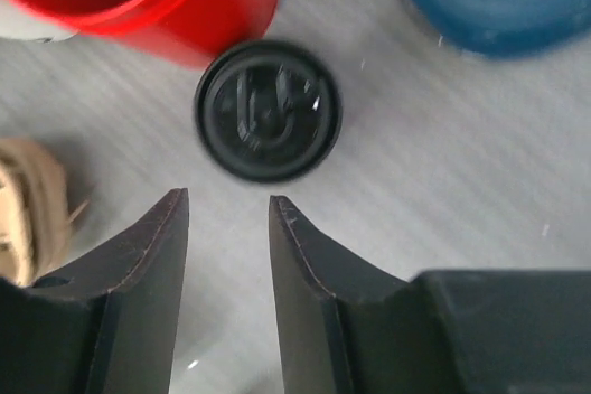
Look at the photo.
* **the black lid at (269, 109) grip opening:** 85mm
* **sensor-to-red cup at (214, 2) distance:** 201mm
